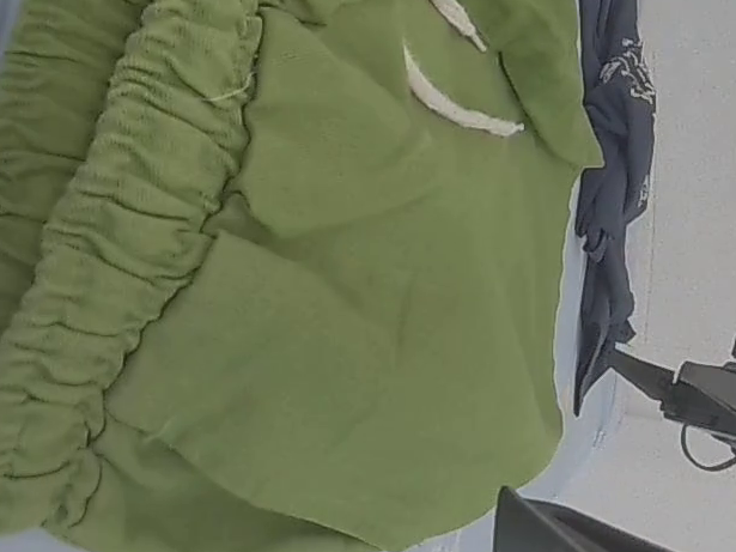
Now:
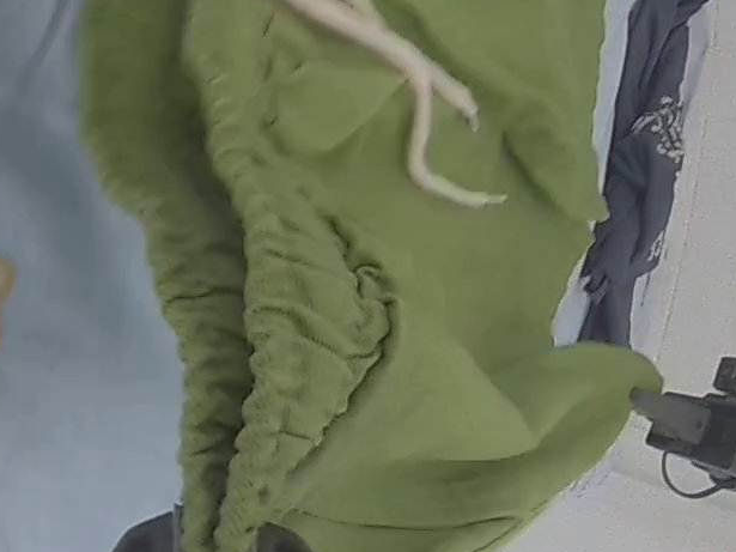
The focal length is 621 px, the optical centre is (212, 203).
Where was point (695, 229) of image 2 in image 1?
[663, 162]
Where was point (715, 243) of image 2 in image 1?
[684, 173]
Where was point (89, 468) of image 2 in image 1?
out of view
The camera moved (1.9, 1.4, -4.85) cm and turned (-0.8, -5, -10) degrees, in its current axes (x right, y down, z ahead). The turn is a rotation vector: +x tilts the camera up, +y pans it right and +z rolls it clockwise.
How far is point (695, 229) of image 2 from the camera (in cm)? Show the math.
Same point in image 1: (663, 162)
Lens distortion: too large to triangulate
Depth ≈ 86.0 cm
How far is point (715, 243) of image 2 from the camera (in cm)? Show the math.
Same point in image 1: (684, 173)
Lens distortion: too large to triangulate
Depth ≈ 83.2 cm
